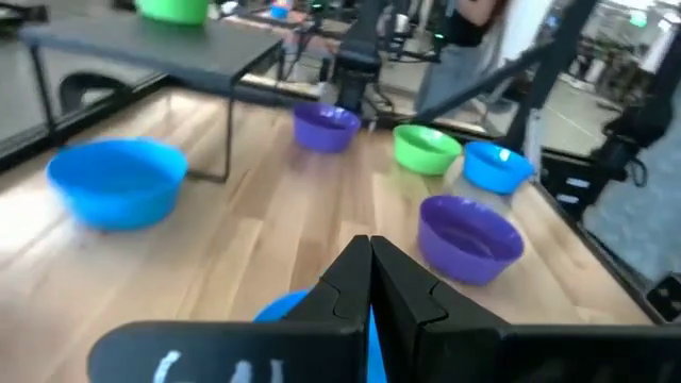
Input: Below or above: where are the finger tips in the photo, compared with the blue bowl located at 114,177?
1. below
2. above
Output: 1
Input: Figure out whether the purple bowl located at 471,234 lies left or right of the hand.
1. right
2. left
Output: 1
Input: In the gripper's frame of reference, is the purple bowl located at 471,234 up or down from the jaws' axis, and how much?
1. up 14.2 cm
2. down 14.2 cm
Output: 2
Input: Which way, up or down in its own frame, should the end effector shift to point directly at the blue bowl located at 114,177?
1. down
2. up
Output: 1
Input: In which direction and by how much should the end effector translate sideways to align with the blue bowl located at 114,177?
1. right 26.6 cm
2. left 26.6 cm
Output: 2
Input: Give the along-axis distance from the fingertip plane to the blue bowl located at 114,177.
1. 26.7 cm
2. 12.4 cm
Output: 1
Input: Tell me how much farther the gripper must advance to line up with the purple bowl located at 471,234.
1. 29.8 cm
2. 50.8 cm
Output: 1
